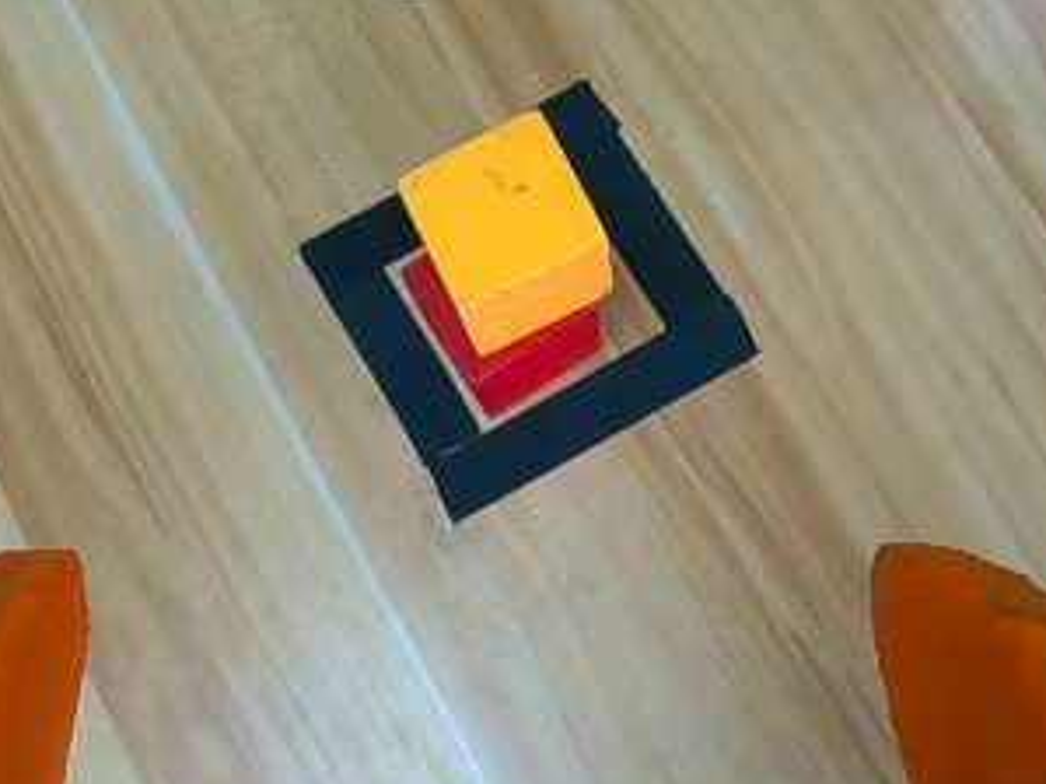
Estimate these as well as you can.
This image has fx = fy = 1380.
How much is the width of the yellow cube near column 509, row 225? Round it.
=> 4 centimeters
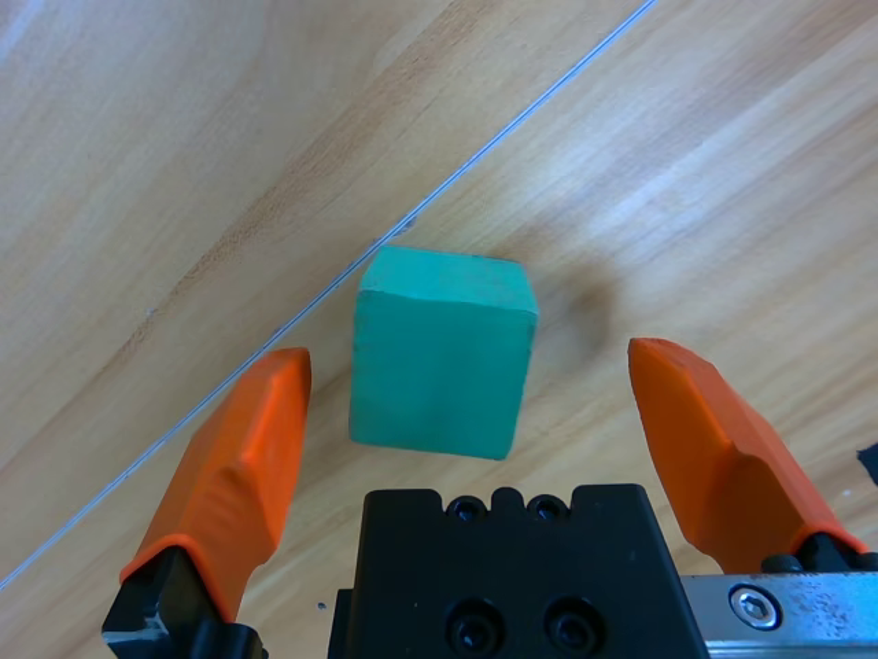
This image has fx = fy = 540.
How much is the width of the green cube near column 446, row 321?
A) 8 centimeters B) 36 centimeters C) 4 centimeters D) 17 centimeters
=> C
